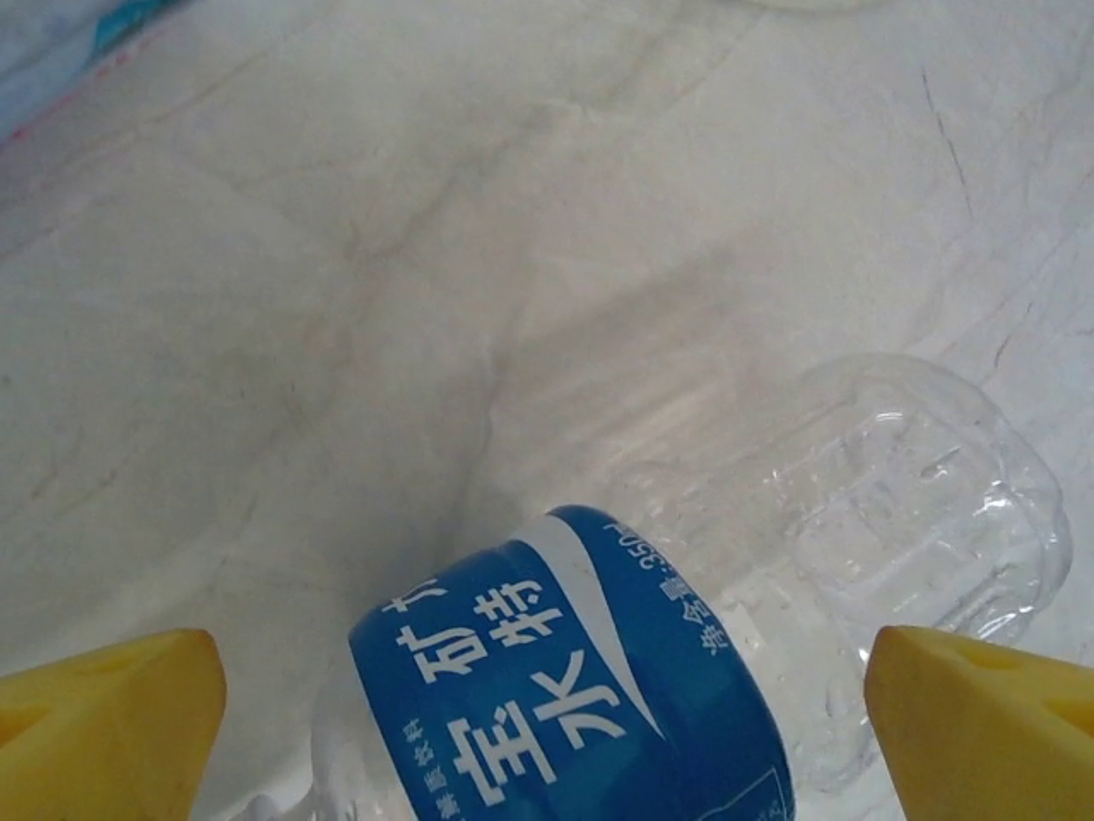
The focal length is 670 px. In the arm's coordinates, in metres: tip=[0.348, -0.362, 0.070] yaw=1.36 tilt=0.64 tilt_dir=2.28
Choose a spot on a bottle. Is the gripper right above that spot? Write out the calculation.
Bottle: at (701, 631)
Where the gripper would land: (542, 666)
Error right in the image ≈ 0.019 m
Error up in the image ≈ 0.004 m
Image right, in the arm's axes = (cos(yaw), sin(yaw)) = (cos(1.36), sin(1.36)) = (0.209, 0.978)
Image up, in the arm's axes = (-sin(yaw), cos(yaw)) = (-0.978, 0.209)
Move = error right × image right + error up × image up = 0.019 × (0.209, 0.978) + 0.004 × (-0.978, 0.209) = (0.000, 0.019) m
New position = tip + move = (0.348, -0.362) + (0.000, 0.019) = (0.348, -0.343) m
Distance to move = √(0.000² + 0.019²) = 0.019 m
Lined up (within 0.02 m)? 0.019 < 0.02, so yes
